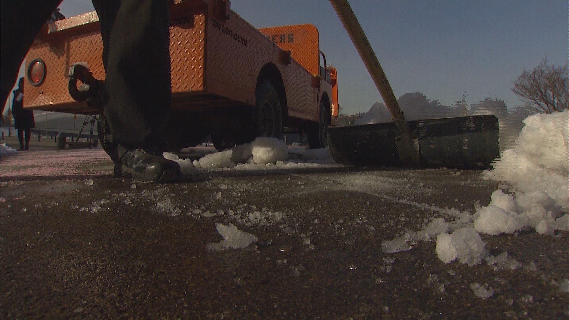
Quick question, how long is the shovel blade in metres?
0.69 m
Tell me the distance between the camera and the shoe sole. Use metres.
1.44 m
